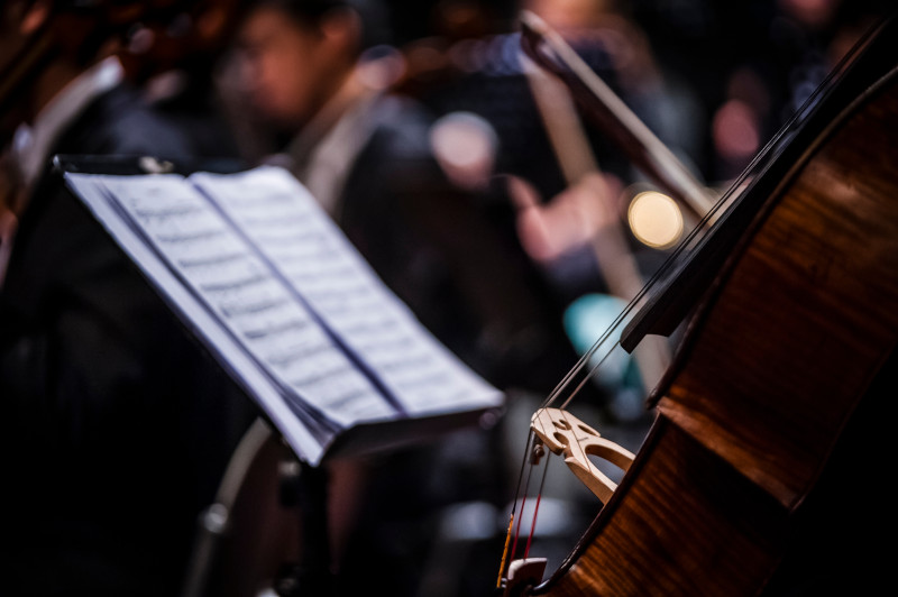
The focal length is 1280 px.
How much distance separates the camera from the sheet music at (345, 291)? Around 1.33 m
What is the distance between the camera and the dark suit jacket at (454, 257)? Around 1.86 m
